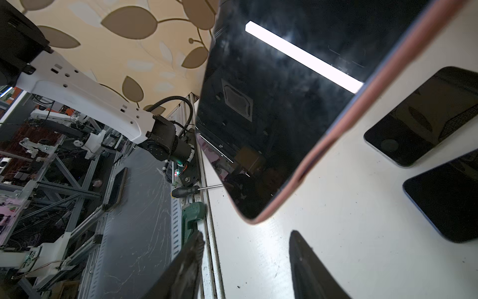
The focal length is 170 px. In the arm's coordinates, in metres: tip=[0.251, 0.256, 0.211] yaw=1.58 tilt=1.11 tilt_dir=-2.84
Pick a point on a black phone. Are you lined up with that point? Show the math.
Black phone: pixel (442, 190)
Spot straight below the gripper: (316, 251)
Gap right in the picture ~ 0.156 m
Gap up in the picture ~ 0.054 m
Picture right, in the arm's axes = (cos(yaw), sin(yaw)) = (cos(1.58), sin(1.58)) = (-0.009, 1.000)
Picture up, in the arm's axes = (-sin(yaw), cos(yaw)) = (-1.000, -0.009)
Move = gap right * picture right + gap up * picture up = 0.156 * (-0.009, 1.000) + 0.054 * (-1.000, -0.009) = (-0.055, 0.156) m
Goal = tip + move = (0.251, 0.256) + (-0.055, 0.156) = (0.196, 0.412) m
Distance to move = sqrt((-0.055)**2 + 0.156**2) = 0.165 m
Lined up (within 0.02 m)? 0.165 >= 0.02, so no
